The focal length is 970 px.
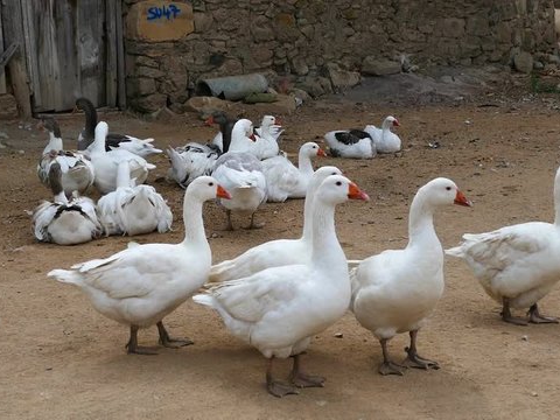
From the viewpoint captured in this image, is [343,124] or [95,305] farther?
[343,124]

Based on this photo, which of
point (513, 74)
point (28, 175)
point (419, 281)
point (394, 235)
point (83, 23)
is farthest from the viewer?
point (513, 74)

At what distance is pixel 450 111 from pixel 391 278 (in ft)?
31.6

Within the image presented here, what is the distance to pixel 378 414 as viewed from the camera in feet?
16.6

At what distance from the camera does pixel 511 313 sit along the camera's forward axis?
6.68 metres

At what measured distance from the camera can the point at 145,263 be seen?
576 centimetres

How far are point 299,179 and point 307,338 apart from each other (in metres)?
4.43

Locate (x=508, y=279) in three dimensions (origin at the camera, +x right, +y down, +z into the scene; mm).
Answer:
(1481, 451, 6381)

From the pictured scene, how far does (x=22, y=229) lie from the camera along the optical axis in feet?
29.5

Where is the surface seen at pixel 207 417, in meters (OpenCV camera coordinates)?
(-0.37, 1.06, 4.98)

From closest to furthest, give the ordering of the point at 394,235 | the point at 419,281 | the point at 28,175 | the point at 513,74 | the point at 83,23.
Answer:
the point at 419,281 → the point at 394,235 → the point at 28,175 → the point at 83,23 → the point at 513,74

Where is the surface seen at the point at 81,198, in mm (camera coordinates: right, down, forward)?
(-1835, -102, 8939)

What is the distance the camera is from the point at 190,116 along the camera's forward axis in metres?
14.2

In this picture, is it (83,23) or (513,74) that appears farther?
(513,74)

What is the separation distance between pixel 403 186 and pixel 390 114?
4.43 m

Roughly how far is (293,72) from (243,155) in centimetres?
677

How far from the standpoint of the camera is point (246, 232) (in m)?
8.83

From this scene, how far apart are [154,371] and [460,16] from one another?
40.1 ft

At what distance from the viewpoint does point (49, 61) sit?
13795 mm

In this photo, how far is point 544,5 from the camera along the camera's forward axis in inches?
709

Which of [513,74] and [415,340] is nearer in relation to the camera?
[415,340]

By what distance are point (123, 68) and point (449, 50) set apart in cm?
569

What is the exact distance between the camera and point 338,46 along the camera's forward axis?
621 inches
